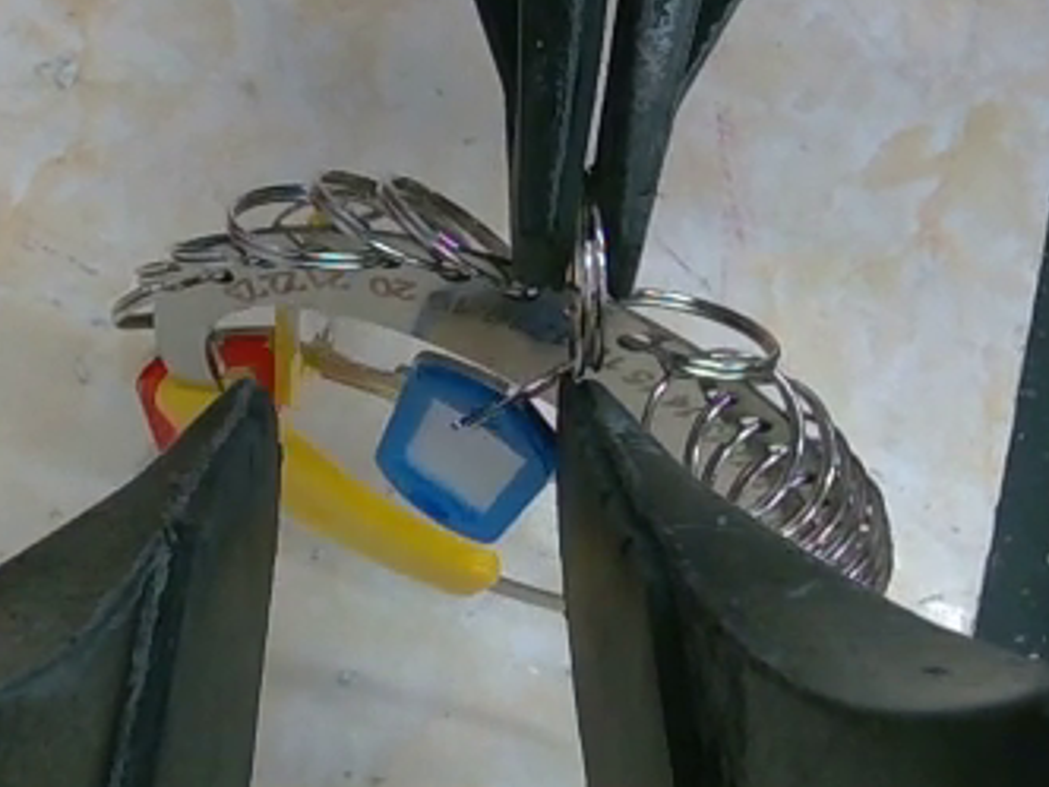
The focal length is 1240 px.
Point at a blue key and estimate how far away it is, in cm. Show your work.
Pixel: (469, 475)
Opposite edges: (396, 407), (531, 494)
Size in pixels = √((531 − 396)² + (494 − 407)²) = 161 px
Real size ≈ 2.0 cm
Depth = focal length × real size ÷ size in pixels = 1240 × 2.0 ÷ 161 = 15.4 cm
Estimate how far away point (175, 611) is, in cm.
8.6
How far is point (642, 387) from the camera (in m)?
0.146
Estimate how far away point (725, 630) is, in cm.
7.6
